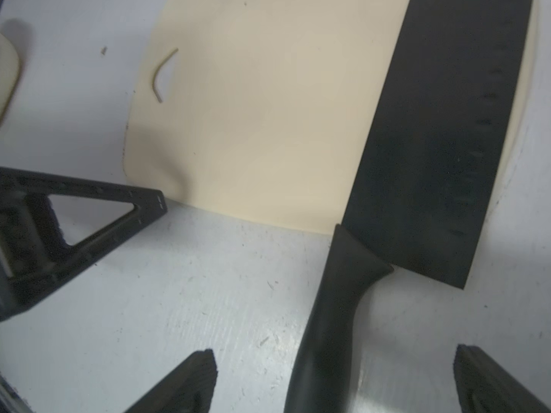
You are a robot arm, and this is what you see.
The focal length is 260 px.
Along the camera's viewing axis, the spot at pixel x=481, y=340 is 10.2 cm out.
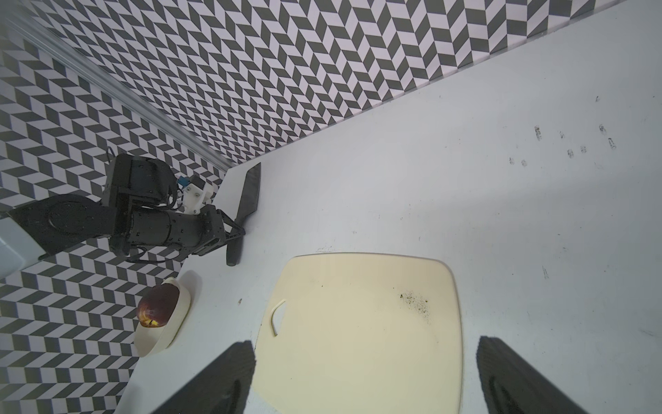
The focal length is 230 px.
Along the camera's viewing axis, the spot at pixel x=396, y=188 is 34.0 cm out.
